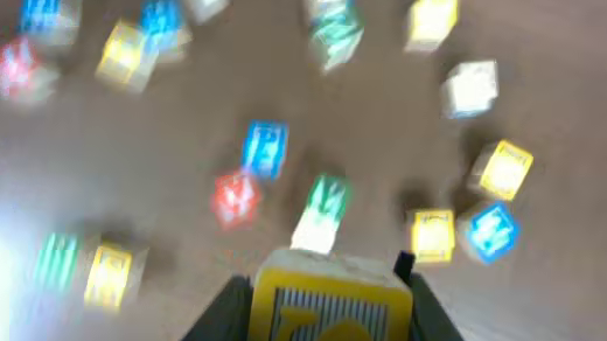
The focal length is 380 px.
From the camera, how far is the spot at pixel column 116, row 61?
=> 31.9 centimeters
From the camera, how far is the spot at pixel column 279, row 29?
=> 34.4 centimeters
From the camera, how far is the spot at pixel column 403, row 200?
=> 33.6 centimeters
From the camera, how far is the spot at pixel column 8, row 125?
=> 34.5 centimeters
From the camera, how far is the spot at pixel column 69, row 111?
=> 34.5 centimeters
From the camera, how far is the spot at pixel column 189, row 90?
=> 34.4 centimeters
